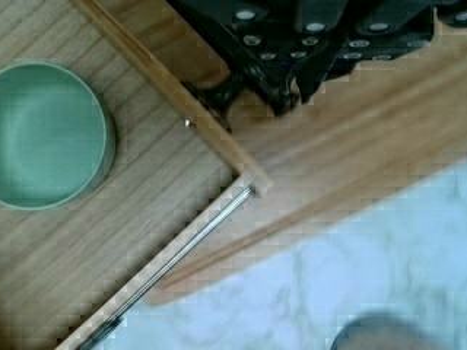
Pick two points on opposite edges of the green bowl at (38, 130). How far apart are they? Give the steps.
True size: about 11.5 cm
Opposite edges: (0, 71), (69, 200)
Apparent size = sqrt((69 - 0)^2 + (200 - 71)^2) = 146 px
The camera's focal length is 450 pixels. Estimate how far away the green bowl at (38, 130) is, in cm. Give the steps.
Depth = focal length * true size / apparent size = 450 * 11.5 / 146 = 35.4 cm
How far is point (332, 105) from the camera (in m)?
0.40
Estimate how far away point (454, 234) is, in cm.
39.2
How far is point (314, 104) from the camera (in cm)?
40.1
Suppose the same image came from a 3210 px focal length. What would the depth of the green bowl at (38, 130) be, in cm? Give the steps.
Depth = focal length * true size / apparent size = 3210 * 11.5 / 146 = 252.8 cm
